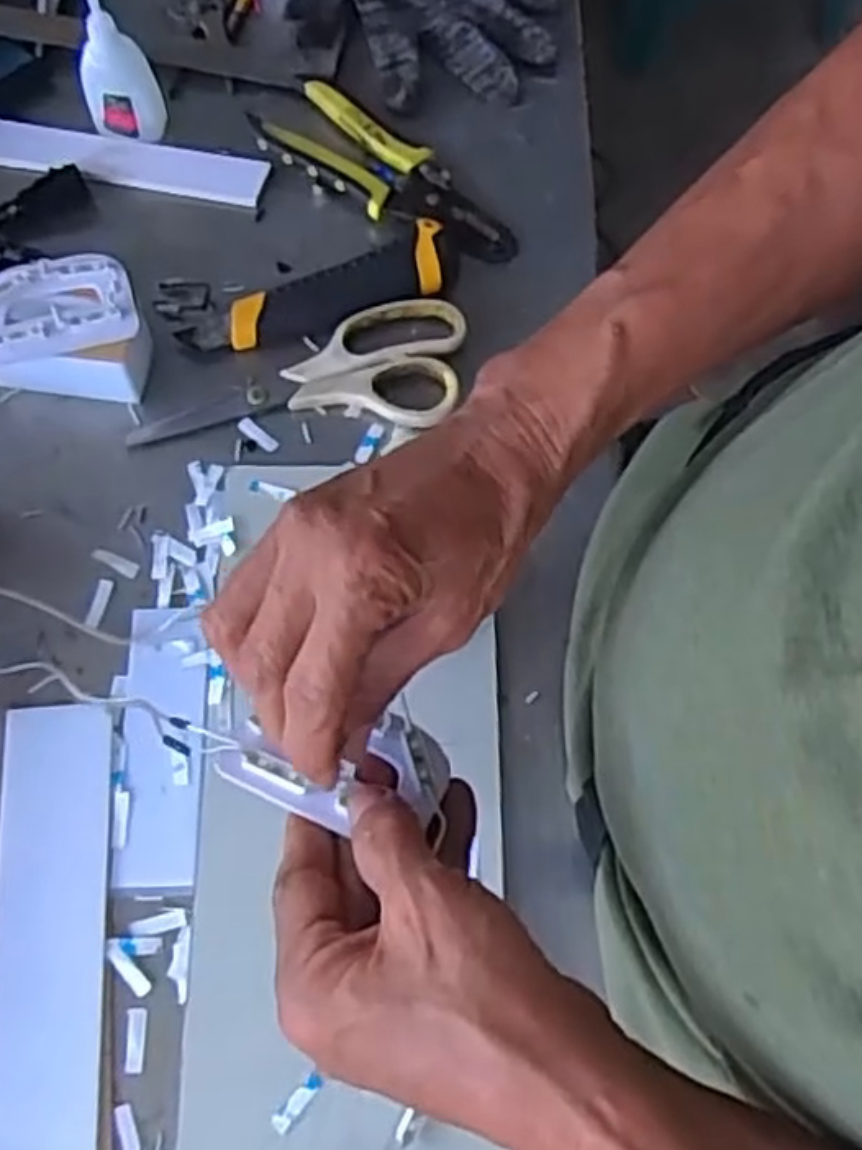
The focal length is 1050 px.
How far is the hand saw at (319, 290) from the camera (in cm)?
58.8
